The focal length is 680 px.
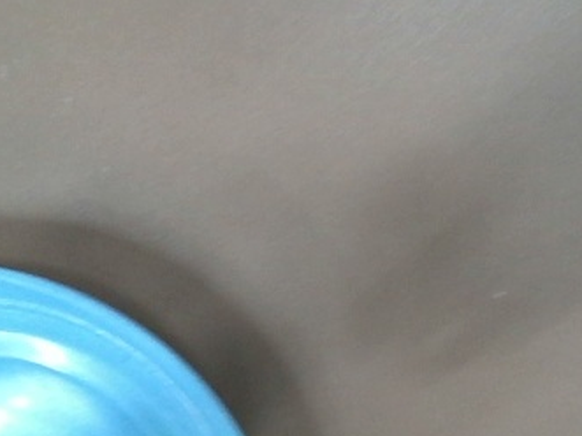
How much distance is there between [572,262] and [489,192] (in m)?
0.035

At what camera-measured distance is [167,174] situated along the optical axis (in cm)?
21.7

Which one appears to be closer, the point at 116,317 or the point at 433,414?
the point at 116,317

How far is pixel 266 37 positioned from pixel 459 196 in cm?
7.5

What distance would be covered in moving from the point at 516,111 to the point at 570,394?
0.307 ft

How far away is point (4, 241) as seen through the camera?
0.743 ft

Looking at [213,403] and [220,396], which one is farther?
[220,396]

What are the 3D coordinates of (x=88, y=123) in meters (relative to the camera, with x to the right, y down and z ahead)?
(-0.062, -0.029, 0.216)

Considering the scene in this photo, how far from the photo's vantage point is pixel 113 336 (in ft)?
0.686

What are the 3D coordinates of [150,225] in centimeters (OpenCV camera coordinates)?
(-4.5, 0.3, 22.0)

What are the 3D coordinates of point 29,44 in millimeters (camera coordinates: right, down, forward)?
(-79, -52, 214)

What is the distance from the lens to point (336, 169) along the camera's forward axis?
0.210m

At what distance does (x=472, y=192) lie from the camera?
207 millimetres

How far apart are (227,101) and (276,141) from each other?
19 millimetres

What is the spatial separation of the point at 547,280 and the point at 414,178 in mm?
53

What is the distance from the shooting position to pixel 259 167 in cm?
21.3

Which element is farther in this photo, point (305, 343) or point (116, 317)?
point (305, 343)

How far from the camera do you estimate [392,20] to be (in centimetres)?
20.1

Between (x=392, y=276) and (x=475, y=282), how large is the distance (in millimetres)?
26

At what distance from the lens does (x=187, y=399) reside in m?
0.212

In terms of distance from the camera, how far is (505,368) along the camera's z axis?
0.215 m
